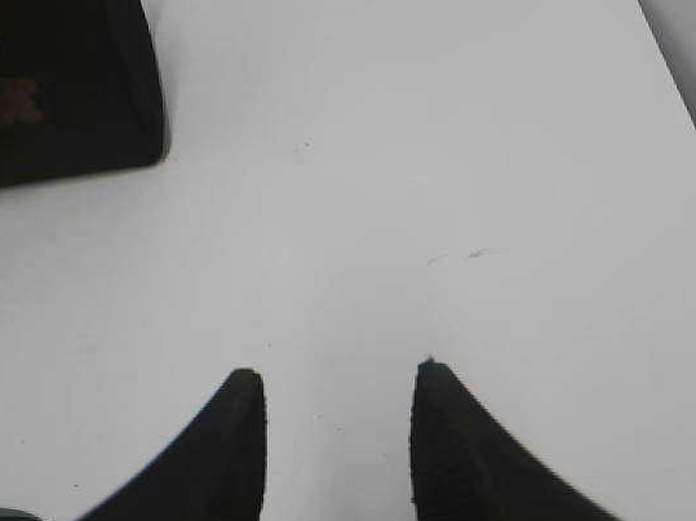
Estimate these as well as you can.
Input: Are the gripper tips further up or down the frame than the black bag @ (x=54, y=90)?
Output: down
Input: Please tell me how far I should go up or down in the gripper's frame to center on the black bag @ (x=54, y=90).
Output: up by 1.1 in
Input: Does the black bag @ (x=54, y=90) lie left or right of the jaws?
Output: left
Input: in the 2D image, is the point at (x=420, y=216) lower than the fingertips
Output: no
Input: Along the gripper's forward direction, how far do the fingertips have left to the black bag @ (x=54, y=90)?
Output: 9.7 in
